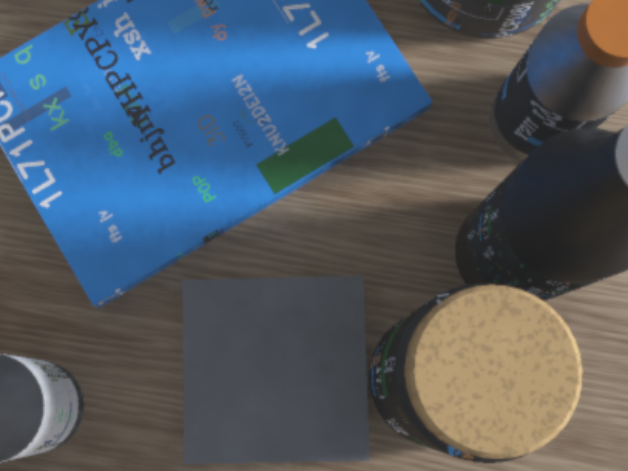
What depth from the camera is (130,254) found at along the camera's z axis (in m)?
0.517

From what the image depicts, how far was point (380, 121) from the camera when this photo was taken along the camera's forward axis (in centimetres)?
53.2

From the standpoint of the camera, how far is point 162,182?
524 mm

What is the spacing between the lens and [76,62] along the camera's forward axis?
0.533 meters

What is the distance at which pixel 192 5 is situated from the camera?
540 millimetres

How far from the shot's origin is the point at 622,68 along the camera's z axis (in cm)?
42.7

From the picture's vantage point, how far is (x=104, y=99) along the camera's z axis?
53.0 centimetres

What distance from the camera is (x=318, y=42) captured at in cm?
53.8

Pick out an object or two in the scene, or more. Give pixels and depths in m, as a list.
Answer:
- tile (275, 369): 0.520 m
